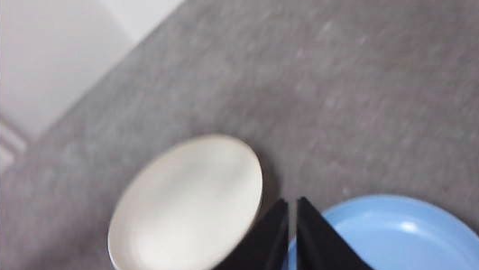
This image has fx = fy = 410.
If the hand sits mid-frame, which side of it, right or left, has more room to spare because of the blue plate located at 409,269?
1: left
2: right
1
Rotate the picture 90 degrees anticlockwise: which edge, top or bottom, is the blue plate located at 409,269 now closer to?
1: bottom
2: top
2
